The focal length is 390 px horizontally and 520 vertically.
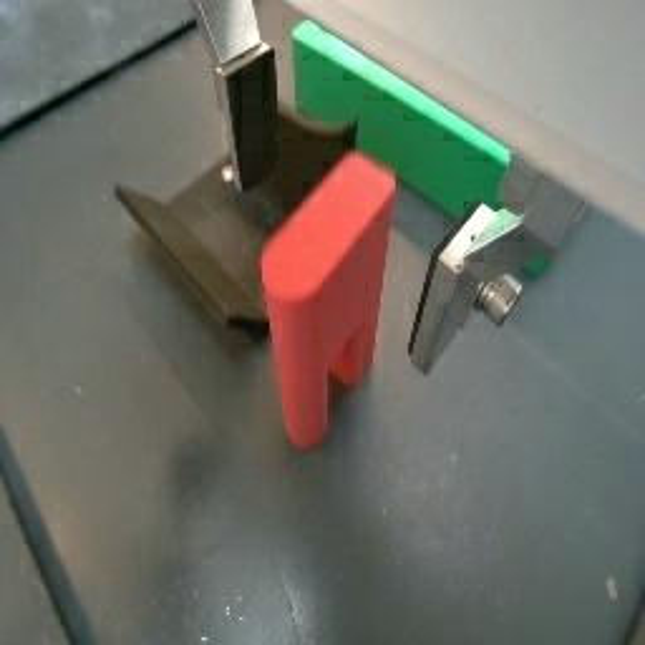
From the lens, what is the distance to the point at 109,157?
12.96 inches

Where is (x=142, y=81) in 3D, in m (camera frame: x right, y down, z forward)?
(-0.168, -0.175, 0.379)

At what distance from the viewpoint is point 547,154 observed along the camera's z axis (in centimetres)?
6.4

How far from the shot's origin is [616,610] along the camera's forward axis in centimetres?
17.6

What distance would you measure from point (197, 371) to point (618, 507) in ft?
0.76

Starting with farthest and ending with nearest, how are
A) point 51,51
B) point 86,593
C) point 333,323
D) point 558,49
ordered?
1. point 51,51
2. point 86,593
3. point 333,323
4. point 558,49

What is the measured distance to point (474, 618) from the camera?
0.578 feet

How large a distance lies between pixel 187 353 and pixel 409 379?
0.441ft

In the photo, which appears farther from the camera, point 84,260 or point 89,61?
point 89,61

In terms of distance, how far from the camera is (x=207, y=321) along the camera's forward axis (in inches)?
9.93

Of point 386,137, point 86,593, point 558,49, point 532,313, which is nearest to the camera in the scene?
point 558,49

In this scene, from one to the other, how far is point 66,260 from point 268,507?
0.20 meters

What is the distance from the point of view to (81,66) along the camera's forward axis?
37.0 cm

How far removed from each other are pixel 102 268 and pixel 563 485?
302mm

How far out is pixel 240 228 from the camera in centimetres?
27.8

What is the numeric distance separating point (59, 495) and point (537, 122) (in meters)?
0.24

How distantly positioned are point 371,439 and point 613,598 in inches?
4.75

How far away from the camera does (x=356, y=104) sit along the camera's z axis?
30.0 centimetres

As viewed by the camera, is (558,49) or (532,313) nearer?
(558,49)

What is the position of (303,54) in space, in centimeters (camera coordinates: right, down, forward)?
(-0.9, -16.2, 31.4)

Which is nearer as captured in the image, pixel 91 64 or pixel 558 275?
pixel 558 275

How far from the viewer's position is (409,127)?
0.28 meters

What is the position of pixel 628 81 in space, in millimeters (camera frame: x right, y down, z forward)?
(43, -25, 54)
